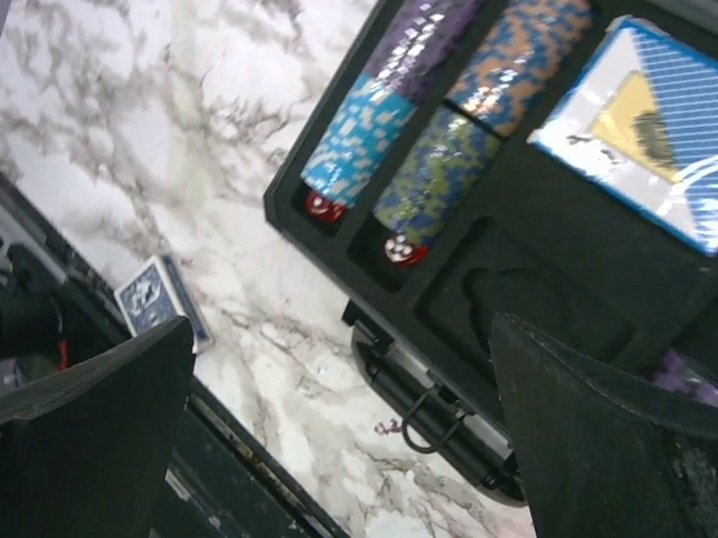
Q1. Report the depth value at point (147, 254). Use a full sentence.
A1. Point (147, 254) appears at a camera distance of 45 cm.

Q2. Report the depth value at point (125, 294). Use a full sentence.
A2. Point (125, 294) appears at a camera distance of 44 cm.

Q3. Report the depth value at point (681, 334). Use a full sentence.
A3. Point (681, 334) appears at a camera distance of 22 cm.

